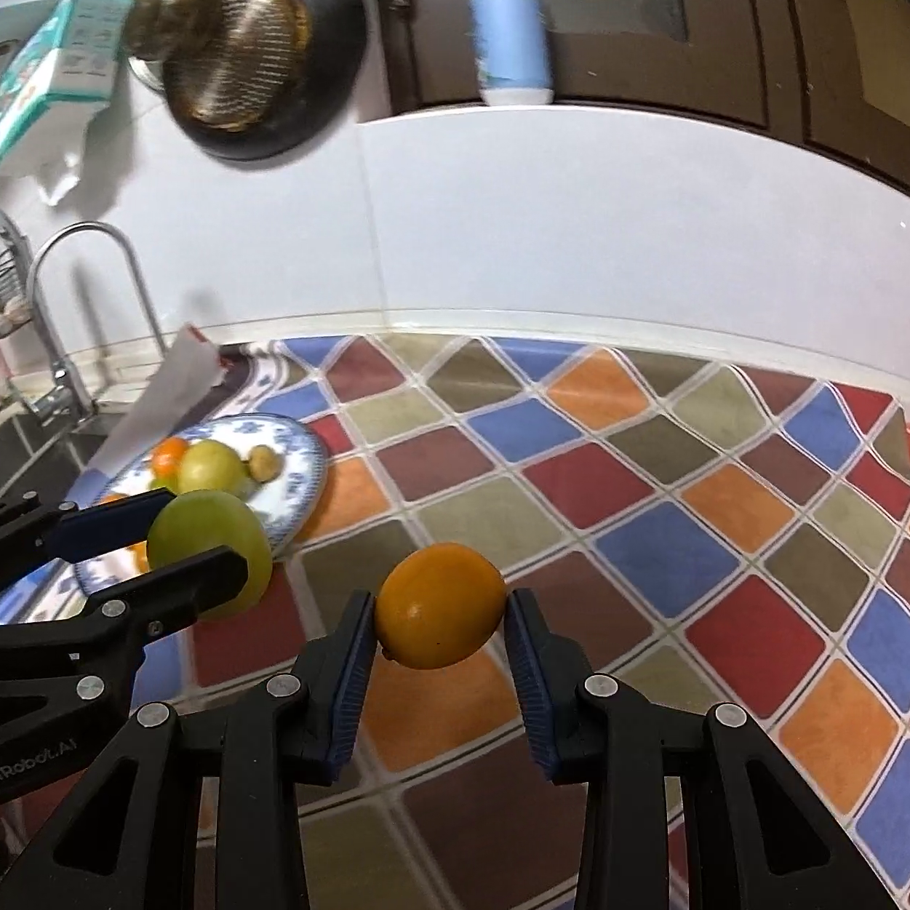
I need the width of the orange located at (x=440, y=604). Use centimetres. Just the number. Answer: 3.1
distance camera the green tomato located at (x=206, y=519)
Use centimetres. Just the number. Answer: 14.5
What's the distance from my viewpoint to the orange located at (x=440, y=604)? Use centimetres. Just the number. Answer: 10.8
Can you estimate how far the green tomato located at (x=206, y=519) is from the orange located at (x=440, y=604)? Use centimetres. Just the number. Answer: 9.3
